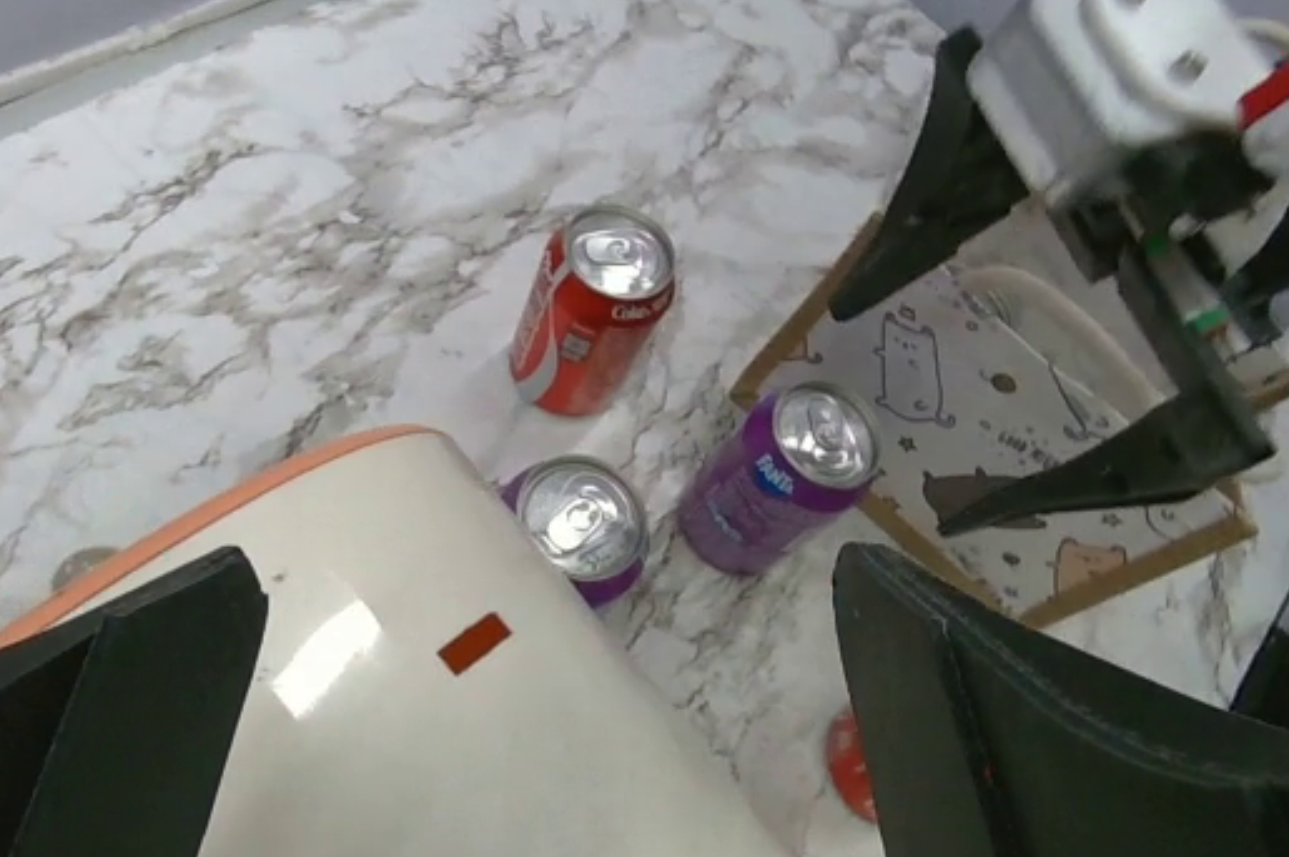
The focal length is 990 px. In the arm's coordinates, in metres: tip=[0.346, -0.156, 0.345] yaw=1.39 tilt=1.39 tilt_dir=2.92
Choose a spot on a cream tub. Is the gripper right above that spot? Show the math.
Cream tub: pixel (460, 833)
Spot straight below the gripper: (464, 704)
Error right in the picture ≈ 0.001 m
Error up in the picture ≈ -0.027 m
Picture right, in the arm's axes = (cos(yaw), sin(yaw)) = (cos(1.39), sin(1.39)) = (0.180, 0.984)
Picture up, in the arm's axes = (-sin(yaw), cos(yaw)) = (-0.984, 0.180)
Move = error right × picture right + error up × picture up = 0.001 × (0.180, 0.984) + (-0.027) × (-0.984, 0.180) = (0.027, -0.004) m
New position = tip + move = (0.346, -0.156) + (0.027, -0.004) = (0.373, -0.160) m
Length of the move = √(0.027² + (-0.004)²) = 0.027 m
Lined up (within 0.02 m)? 0.027 ≥ 0.02, so no
